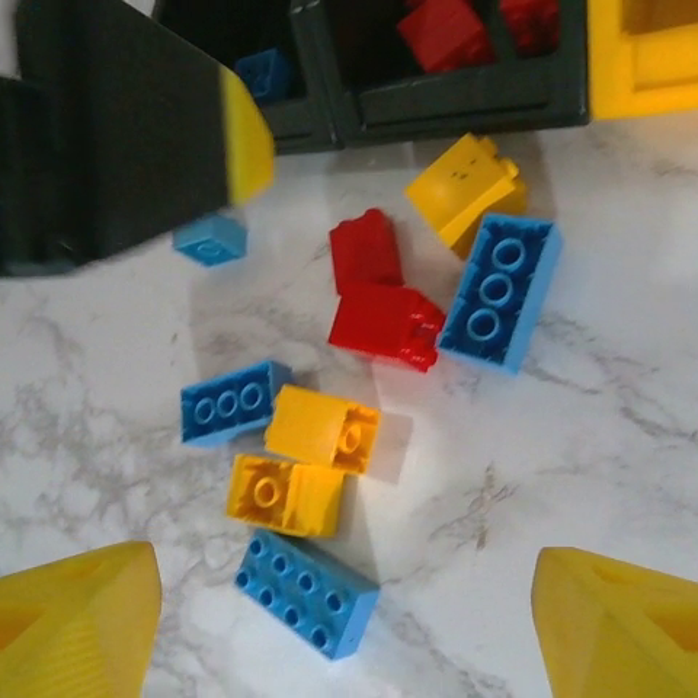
- A tool is carried from the blue lego seen at 493,316 straight over to the blue brick seen at 311,592. Does it head right or left in the picture?
(A) right
(B) left
- (B)
- Suppose a grasp at the current spot misses the blue lego seen at 493,316. Seen from the camera, which side of the empty grasp is the blue lego seen at 493,316 on, left or right?
(A) left
(B) right
- (B)
- Using the usual image convention with the origin at the top-left corner, which has a greater row index: the yellow brick seen at 322,429 or the blue lego seen at 493,316?
(A) the blue lego
(B) the yellow brick
- (B)
- Rejecting the object shown lower in the frame, which of the yellow brick seen at 322,429 or the blue brick seen at 311,592 would be chosen?
(A) the yellow brick
(B) the blue brick
- (A)
